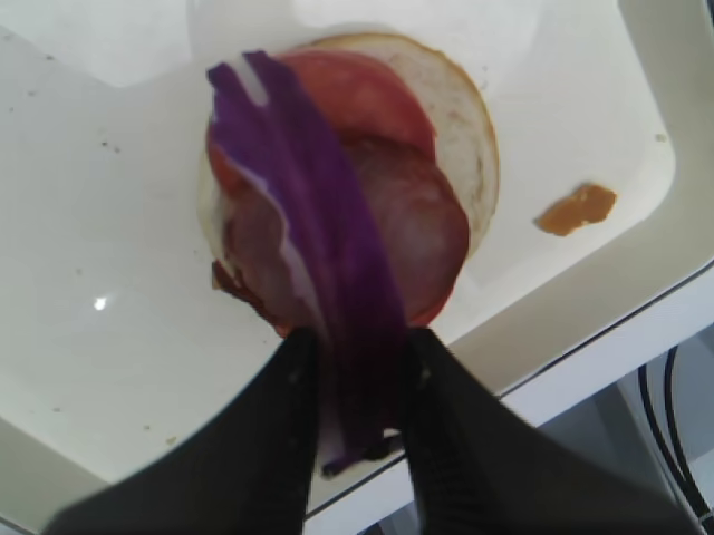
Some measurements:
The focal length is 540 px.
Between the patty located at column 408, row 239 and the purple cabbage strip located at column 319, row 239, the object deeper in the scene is the patty.
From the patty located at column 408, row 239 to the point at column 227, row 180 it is 47 millimetres.
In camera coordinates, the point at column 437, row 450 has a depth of 83 millimetres.
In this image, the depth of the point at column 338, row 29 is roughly 145 millimetres.
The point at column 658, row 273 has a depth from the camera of 186 millimetres.
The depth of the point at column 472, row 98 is 149 millimetres.
